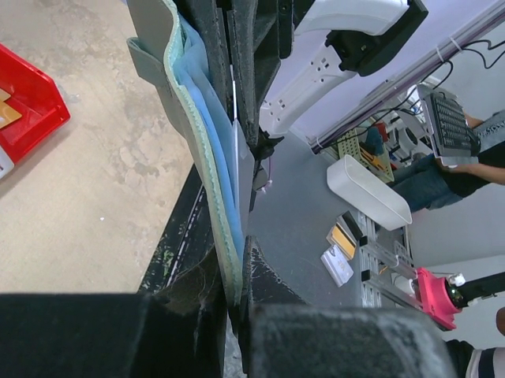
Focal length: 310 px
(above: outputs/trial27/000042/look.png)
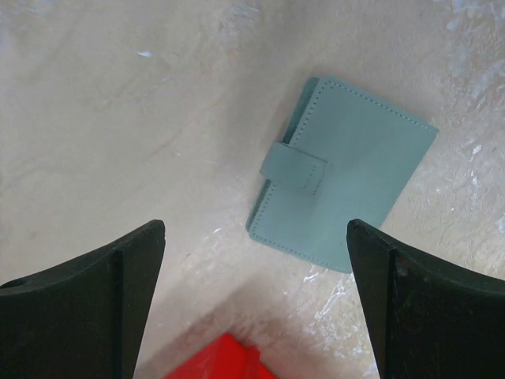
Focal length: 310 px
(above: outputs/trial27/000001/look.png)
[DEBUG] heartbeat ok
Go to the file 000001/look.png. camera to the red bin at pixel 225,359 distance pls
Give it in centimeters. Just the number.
22.1
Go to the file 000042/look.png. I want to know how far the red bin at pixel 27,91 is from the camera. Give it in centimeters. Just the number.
46.0
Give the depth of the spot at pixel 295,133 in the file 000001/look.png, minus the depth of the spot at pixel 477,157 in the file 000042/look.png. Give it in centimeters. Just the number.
-81.8
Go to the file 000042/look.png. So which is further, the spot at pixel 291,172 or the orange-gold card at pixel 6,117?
spot at pixel 291,172
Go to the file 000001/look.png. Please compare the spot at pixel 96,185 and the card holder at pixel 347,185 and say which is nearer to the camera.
card holder at pixel 347,185
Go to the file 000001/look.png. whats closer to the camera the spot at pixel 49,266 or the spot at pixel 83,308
spot at pixel 83,308
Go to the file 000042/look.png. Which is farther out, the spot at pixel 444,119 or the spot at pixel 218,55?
spot at pixel 444,119
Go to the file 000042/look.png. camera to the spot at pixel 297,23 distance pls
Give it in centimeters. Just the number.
29.8
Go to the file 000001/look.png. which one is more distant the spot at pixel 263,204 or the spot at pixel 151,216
spot at pixel 151,216
